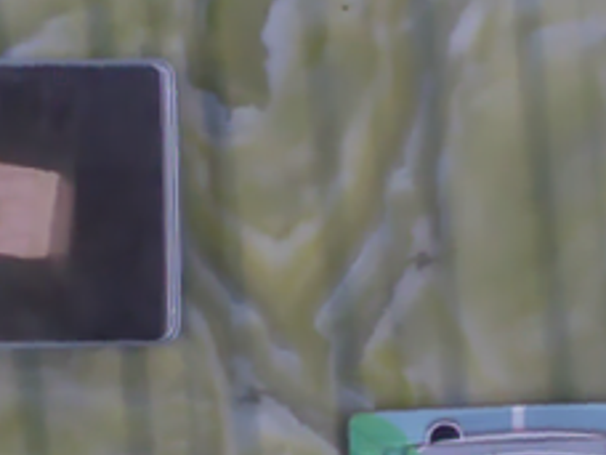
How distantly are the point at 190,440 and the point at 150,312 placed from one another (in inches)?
2.03

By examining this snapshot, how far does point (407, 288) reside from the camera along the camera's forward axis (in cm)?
44.2

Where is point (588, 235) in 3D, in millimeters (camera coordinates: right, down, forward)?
(105, 3, 442)

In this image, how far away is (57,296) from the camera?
1.405ft

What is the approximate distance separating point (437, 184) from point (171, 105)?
0.101 m

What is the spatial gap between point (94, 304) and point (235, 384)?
0.196 feet

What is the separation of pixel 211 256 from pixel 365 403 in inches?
3.10

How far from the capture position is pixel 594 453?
43.6cm

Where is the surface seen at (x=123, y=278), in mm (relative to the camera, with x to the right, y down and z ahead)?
(-64, 18, 430)

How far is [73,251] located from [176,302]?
0.041 m

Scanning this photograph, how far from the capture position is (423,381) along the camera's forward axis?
1.449ft

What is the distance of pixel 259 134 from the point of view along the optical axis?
44.3 centimetres

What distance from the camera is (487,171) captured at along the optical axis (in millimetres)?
442

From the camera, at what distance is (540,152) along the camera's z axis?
1.450ft

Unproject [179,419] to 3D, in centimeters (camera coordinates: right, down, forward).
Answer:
(-4.6, 7.1, 44.2)

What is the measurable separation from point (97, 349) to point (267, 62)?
0.123 m

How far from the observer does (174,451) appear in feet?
1.450

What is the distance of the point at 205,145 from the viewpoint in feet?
1.456
